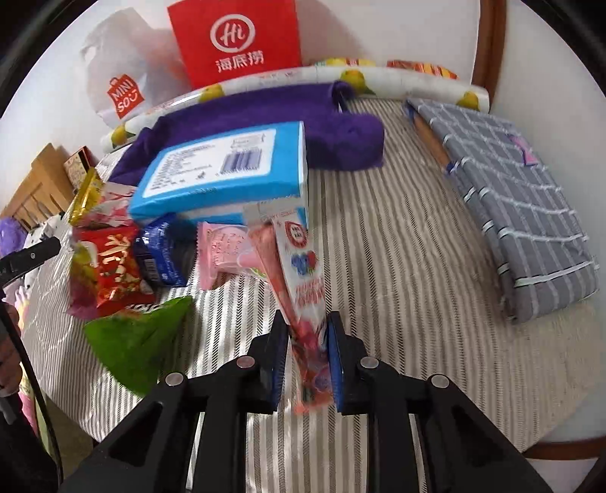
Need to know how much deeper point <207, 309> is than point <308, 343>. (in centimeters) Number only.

5.9

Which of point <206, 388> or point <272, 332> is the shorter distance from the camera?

point <206, 388>

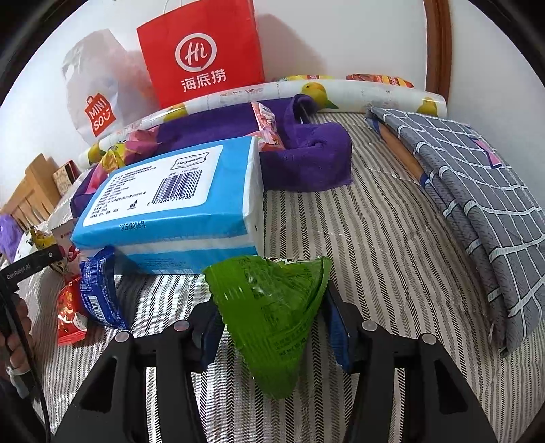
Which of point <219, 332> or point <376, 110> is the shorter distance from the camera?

point <219, 332>

